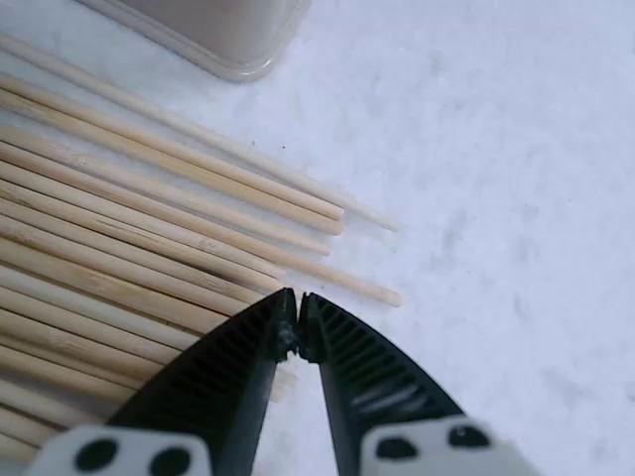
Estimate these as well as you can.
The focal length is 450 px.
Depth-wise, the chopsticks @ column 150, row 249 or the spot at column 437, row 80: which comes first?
chopsticks @ column 150, row 249

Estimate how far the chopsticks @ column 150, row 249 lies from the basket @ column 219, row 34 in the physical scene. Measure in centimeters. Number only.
8.3

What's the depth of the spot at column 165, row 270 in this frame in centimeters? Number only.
15.9

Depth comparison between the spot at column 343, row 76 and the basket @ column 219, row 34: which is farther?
spot at column 343, row 76

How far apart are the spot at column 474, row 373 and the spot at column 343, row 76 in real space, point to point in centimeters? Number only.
13.8

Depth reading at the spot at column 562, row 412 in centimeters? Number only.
18.9

